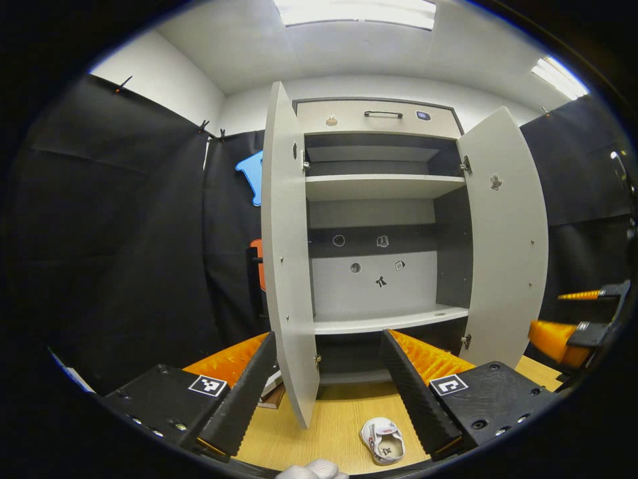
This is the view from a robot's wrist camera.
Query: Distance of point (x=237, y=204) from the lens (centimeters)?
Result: 94.0
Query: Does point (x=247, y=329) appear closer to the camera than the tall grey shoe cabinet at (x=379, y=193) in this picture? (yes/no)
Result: no
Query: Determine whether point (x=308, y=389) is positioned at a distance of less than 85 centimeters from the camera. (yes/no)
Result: yes
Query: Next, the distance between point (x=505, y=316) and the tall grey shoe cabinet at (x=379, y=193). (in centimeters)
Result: 53.0
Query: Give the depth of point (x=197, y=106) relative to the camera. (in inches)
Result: 36.9
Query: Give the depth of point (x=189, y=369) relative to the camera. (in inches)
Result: 3.1
